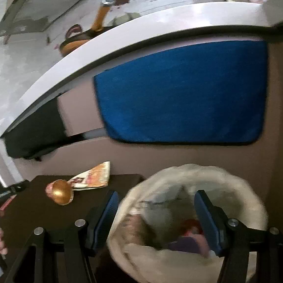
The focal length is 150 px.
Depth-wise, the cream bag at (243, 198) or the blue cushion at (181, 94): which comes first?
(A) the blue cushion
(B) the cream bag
B
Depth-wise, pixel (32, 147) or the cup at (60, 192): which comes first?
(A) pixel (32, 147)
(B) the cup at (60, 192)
B
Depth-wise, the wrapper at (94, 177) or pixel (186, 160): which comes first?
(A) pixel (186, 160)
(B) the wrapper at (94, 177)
A
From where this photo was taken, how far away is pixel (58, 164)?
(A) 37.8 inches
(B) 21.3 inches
B
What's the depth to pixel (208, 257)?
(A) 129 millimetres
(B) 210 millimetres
A
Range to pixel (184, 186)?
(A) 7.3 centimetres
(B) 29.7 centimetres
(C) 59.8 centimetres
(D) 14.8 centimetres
B
